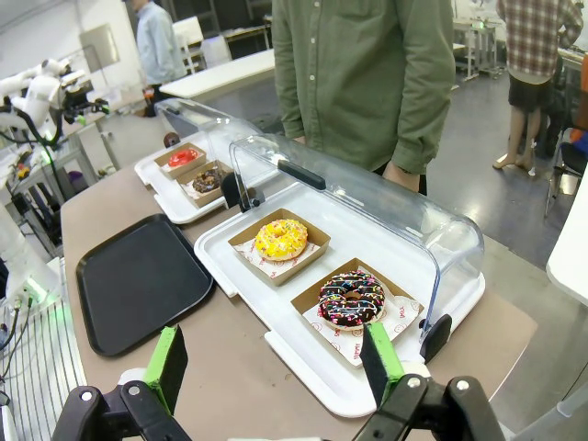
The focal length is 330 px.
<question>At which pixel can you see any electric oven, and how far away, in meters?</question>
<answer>no electric oven in view</answer>
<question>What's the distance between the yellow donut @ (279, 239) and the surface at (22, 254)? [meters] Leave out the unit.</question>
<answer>0.71</answer>
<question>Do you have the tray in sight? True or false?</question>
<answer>true</answer>
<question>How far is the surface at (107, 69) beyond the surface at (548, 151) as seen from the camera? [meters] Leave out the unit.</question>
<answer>2.23</answer>
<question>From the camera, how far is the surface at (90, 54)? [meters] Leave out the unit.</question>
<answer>3.82</answer>
